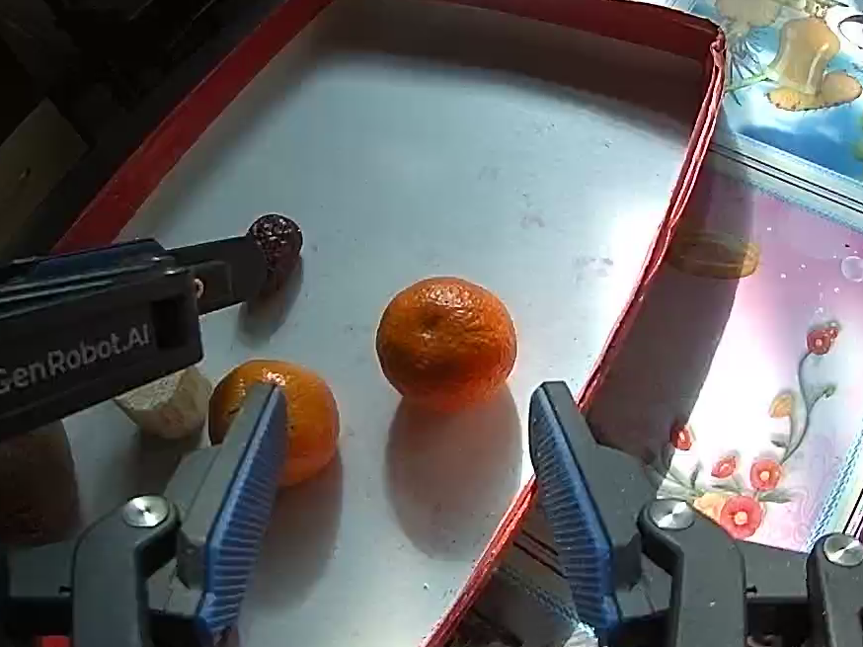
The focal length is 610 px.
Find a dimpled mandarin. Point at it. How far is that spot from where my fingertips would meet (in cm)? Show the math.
Where the fingertips would meet: at (409, 413), depth ≈ 12.9 cm
Dimpled mandarin: at (447, 342), depth ≈ 14.8 cm
Ahead = object depth − fingertip depth = 14.8 − 12.9 = 1.9 cm
Right of the fingertips ≈ 1.0 cm
Down from the fingertips ≈ -1.3 cm
Distance = √(ahead² + right² + down²) = √(1.9² + 1.0² + (-1.3)²) = 2.5 cm
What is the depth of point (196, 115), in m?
0.26
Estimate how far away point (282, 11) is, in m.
0.28
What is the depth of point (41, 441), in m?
0.17
